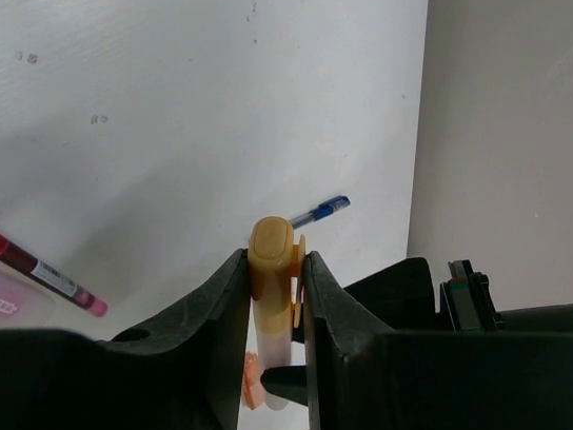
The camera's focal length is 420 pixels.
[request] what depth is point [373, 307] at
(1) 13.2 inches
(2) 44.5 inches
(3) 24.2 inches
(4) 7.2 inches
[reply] (4) 7.2 inches
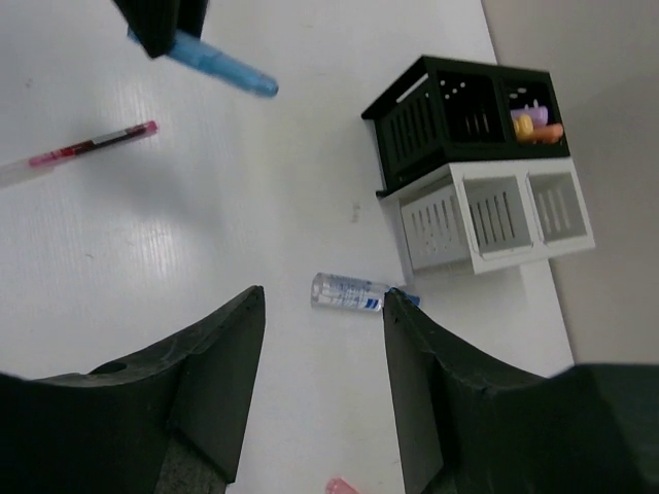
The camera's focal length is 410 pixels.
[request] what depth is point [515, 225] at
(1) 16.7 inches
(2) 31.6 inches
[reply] (1) 16.7 inches
